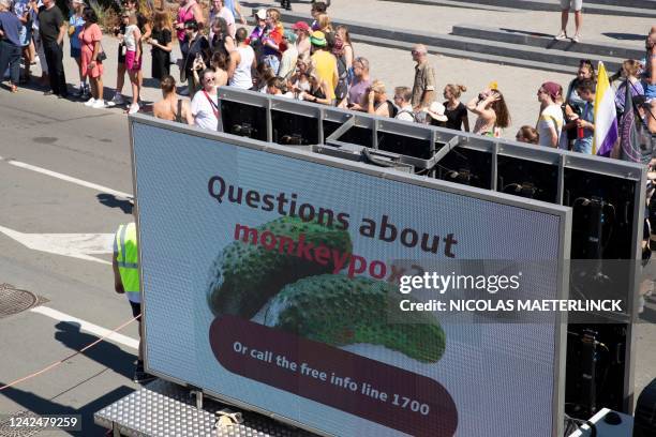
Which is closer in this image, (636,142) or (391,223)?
(391,223)

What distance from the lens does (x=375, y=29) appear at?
23.1 metres

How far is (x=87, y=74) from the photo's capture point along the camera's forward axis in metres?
18.8

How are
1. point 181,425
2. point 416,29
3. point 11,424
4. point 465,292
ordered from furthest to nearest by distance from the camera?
point 416,29
point 11,424
point 181,425
point 465,292

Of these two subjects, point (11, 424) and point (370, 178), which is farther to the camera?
point (11, 424)

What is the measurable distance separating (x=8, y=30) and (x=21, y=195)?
6654 millimetres

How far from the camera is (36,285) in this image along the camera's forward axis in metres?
11.3

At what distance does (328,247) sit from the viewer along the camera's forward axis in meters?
6.36

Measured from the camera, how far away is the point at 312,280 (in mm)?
6477

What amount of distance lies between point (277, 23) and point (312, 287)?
1186 cm

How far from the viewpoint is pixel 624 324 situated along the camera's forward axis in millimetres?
6129

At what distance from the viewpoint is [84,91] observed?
1955cm

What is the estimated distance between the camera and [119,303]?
35.5 ft

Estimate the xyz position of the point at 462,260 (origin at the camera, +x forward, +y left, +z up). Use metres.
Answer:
(5.80, -0.75, -0.23)

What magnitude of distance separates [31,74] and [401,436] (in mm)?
17315

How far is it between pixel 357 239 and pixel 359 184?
337mm

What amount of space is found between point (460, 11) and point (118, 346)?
17126 millimetres

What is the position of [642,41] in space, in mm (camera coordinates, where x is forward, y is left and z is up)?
(20641, -6209, 3501)

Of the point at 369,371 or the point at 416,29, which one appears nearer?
the point at 369,371

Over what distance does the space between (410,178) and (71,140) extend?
463 inches

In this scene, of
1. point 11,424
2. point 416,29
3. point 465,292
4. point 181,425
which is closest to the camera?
point 465,292

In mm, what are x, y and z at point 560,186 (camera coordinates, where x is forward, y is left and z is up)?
(6297, -1397, 190)

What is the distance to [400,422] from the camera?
6.29m
